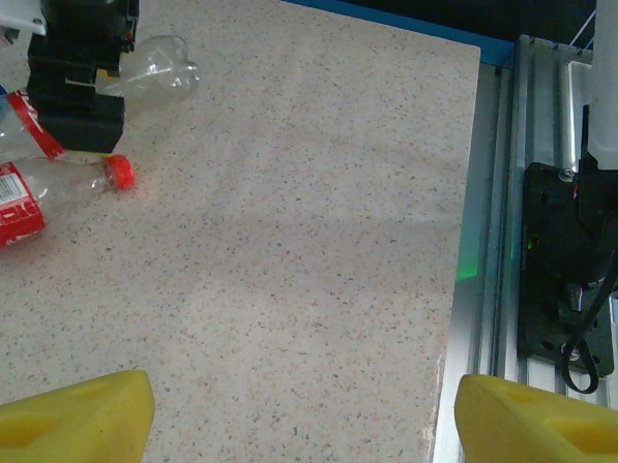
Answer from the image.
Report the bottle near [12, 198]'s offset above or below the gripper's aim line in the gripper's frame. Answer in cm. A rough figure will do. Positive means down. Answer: +3
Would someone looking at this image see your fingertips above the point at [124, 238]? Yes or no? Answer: no
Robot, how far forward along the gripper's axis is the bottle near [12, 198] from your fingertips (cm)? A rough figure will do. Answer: 20
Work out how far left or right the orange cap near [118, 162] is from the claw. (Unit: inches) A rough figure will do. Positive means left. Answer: +6
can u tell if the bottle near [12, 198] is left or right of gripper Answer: left
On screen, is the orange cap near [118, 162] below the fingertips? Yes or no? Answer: no
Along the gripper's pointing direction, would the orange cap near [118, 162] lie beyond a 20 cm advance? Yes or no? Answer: yes
